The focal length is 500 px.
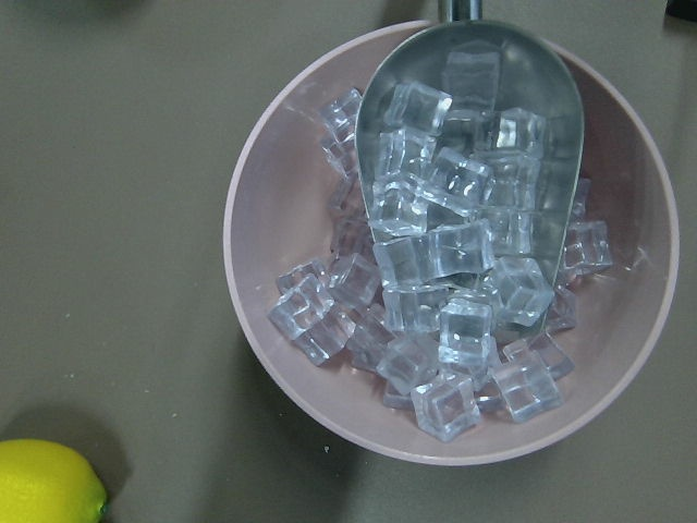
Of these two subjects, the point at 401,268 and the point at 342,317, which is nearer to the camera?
the point at 401,268

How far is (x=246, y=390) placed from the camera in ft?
1.046

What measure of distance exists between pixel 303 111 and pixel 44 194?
0.207m

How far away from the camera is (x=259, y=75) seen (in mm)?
341

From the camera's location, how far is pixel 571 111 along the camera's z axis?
20.9 centimetres

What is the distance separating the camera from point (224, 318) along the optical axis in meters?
0.325

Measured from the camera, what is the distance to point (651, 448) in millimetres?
298

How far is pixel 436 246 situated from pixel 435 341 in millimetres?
43

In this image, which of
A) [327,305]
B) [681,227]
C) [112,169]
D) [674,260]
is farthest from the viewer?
[112,169]

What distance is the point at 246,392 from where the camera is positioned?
0.318m

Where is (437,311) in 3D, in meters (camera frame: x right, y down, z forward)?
(0.040, 0.023, 0.231)

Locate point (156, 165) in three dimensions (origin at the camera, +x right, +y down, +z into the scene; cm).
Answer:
(-13.0, -6.4, 33.9)

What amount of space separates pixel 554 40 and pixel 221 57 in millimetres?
223

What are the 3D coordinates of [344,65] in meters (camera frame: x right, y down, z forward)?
(-0.003, -0.095, 0.245)

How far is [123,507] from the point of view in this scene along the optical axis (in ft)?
1.037

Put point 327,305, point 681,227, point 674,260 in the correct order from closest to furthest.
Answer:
point 674,260 → point 327,305 → point 681,227

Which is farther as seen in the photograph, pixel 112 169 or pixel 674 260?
pixel 112 169

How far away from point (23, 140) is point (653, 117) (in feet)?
1.379

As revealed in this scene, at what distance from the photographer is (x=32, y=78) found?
353 mm

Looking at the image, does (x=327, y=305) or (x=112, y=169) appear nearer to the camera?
(x=327, y=305)

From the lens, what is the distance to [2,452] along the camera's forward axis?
0.280 meters

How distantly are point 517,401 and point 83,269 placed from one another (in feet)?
0.922

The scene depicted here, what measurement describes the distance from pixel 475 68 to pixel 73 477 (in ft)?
1.000
